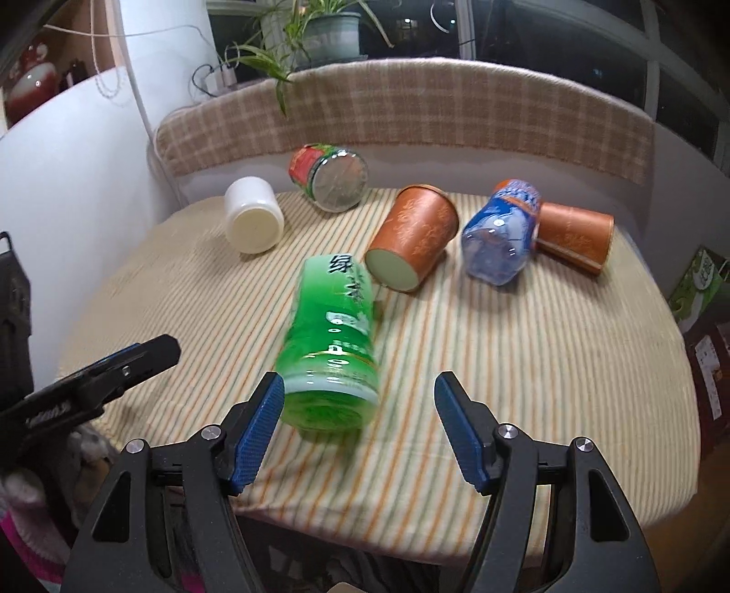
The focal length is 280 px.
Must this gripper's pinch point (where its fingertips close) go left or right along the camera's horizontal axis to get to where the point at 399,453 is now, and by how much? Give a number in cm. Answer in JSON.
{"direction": "right", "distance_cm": 2.5}

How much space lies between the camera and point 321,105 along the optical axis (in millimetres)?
342

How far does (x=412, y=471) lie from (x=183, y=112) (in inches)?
25.99

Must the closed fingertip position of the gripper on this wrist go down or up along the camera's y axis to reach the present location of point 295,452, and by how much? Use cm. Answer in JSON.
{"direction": "down", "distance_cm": 6.5}

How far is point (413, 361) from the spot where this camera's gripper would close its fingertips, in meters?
0.087

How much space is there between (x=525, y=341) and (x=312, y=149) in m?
0.335

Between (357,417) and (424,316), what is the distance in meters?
0.112

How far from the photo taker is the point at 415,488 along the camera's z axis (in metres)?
0.144

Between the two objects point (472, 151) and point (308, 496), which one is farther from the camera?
point (472, 151)

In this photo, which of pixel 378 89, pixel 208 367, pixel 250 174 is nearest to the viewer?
pixel 208 367

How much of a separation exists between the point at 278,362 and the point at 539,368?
0.626 feet

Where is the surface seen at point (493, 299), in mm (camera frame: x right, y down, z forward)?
(121, -3, 235)

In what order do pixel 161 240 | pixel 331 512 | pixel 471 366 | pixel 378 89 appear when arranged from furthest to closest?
pixel 161 240 > pixel 378 89 > pixel 471 366 > pixel 331 512

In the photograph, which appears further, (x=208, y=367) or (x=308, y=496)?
(x=208, y=367)

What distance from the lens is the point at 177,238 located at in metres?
0.389

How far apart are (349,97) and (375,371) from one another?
0.374 meters

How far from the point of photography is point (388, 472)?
0.154 metres

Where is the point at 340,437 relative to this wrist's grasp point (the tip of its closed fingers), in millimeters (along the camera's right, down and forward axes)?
(-14, 54, 45)

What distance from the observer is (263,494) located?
14.8 cm

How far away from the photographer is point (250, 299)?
0.893 ft

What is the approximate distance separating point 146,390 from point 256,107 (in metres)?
0.433

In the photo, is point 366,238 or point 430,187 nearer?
point 430,187

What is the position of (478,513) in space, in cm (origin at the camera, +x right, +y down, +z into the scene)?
(7.3, 13.0, 12.6)

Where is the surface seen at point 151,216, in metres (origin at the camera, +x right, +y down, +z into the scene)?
(-0.464, -0.192, 0.478)

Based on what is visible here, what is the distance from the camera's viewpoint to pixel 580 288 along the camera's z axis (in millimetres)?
227

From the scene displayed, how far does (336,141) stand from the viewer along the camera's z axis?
387 mm

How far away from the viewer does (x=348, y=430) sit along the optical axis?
17.7 centimetres
